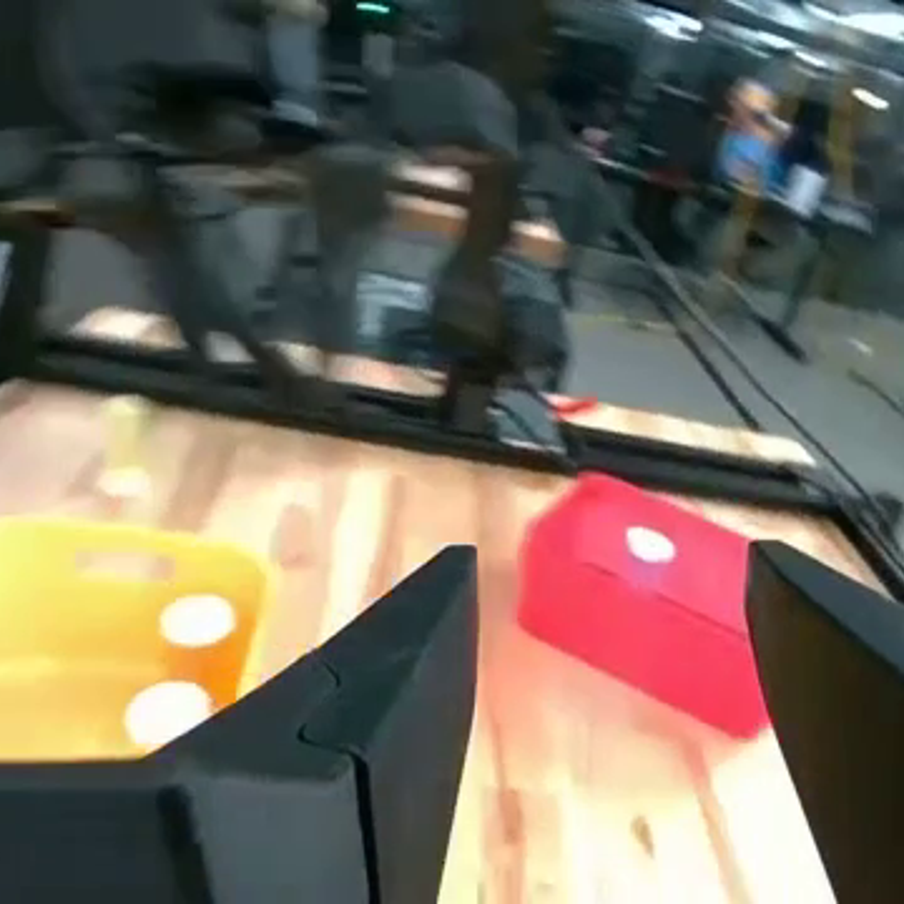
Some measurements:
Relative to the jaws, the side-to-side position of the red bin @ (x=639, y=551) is 4 centimetres right.
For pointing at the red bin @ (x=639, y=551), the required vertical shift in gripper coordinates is down.
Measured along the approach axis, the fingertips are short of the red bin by 37 centimetres.
